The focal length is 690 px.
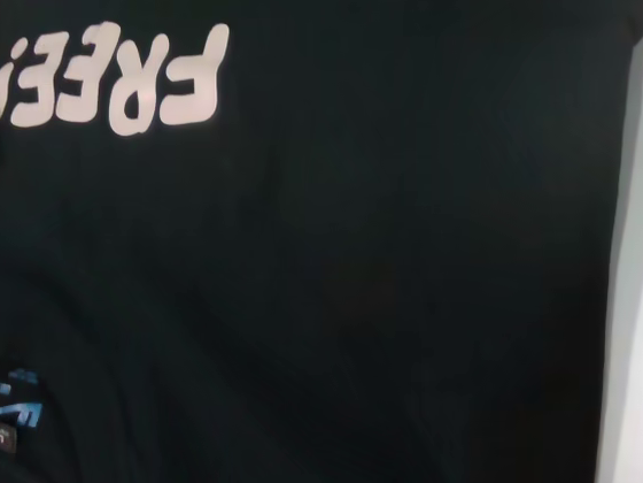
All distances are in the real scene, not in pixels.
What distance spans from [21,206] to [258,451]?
0.659 ft

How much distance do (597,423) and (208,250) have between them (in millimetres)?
166

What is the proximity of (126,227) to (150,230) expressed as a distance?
16 millimetres

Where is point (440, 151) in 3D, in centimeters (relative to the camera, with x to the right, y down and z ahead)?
(4.2, -3.2, 24.5)

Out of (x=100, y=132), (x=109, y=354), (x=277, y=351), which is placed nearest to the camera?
(x=277, y=351)

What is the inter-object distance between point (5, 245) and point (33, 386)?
0.273ft

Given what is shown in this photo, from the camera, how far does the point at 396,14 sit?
27.2 cm

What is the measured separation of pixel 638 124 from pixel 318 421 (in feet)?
0.482

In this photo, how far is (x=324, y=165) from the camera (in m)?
0.272

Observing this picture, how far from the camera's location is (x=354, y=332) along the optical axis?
9.84 inches

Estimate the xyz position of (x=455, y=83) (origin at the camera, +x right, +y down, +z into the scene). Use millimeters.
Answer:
(48, -56, 249)

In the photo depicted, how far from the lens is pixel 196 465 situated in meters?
0.275

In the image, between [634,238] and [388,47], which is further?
[388,47]

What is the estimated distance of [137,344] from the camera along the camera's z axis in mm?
306

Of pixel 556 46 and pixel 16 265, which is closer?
pixel 556 46

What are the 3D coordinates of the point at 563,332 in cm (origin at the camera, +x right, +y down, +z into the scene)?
(7.4, 2.8, 21.2)

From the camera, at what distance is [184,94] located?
32.6 cm

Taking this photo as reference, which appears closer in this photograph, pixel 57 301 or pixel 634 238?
pixel 634 238

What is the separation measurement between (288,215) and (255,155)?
3.4cm

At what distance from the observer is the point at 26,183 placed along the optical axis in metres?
0.377

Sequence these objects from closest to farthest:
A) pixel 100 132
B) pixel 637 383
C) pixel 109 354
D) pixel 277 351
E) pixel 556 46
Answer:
pixel 637 383
pixel 556 46
pixel 277 351
pixel 109 354
pixel 100 132

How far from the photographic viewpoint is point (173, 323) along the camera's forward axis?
298mm

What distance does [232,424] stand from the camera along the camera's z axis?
27.2 cm
